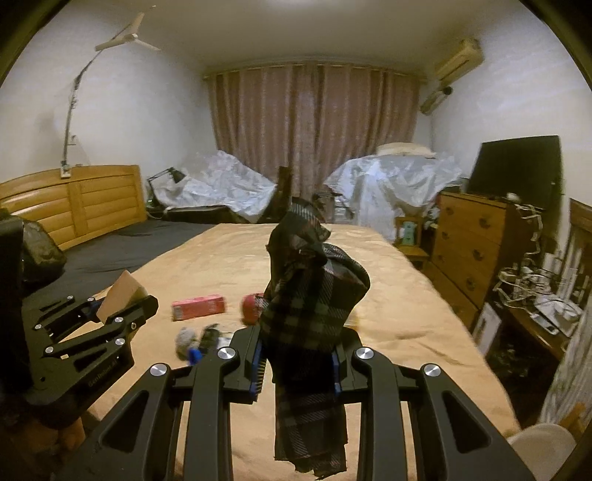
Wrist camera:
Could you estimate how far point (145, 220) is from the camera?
154 cm.
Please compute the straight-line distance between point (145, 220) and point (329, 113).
219 cm.
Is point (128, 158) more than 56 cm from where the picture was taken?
Yes.
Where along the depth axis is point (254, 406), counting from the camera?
27 cm.
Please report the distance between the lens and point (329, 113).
224 cm.
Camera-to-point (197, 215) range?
163 cm.
